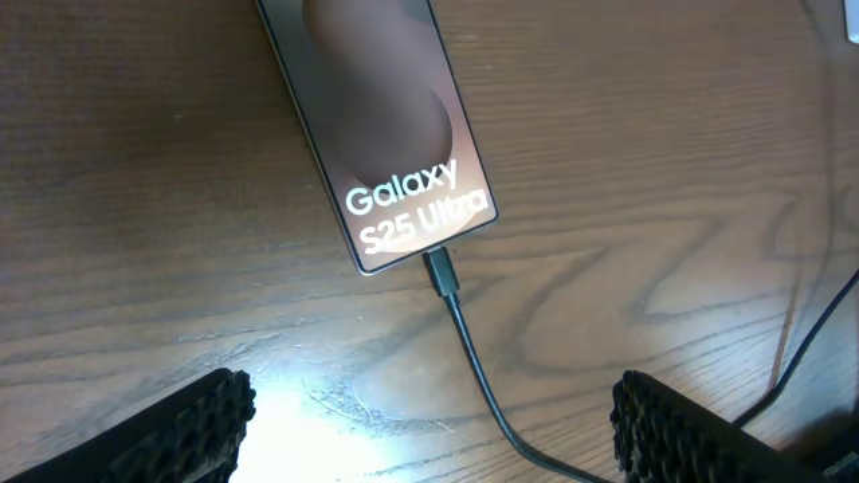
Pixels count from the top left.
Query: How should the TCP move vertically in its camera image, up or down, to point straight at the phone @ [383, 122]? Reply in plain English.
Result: Go up to aim at the phone @ [383, 122].
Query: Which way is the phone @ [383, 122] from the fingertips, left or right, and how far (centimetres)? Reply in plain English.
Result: 2 centimeters to the left or so.
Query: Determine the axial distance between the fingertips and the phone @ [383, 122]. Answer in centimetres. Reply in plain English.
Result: Roughly 13 centimeters ahead of the tips.
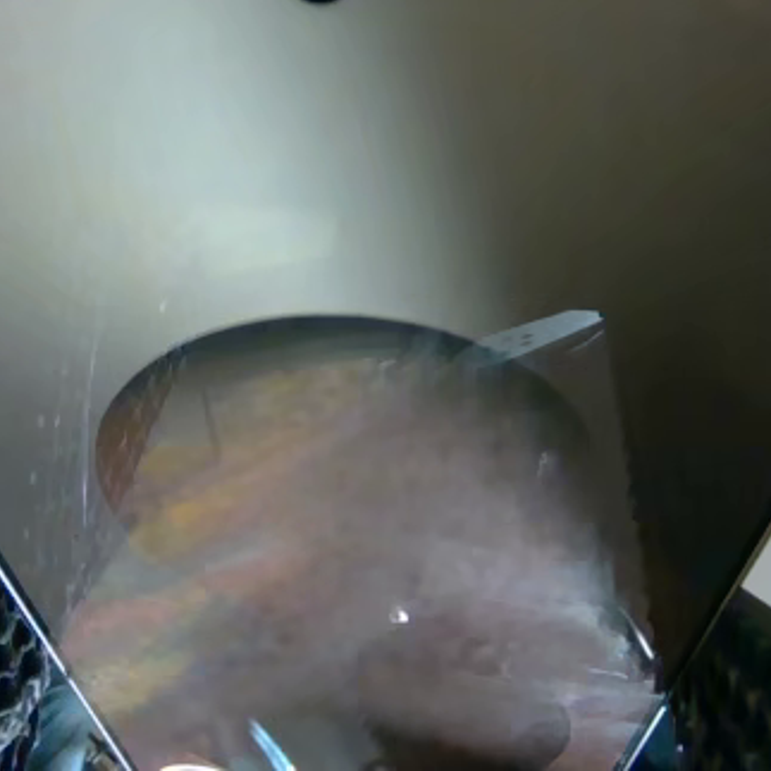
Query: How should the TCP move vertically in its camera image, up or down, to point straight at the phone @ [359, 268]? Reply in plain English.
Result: Go up to aim at the phone @ [359, 268].
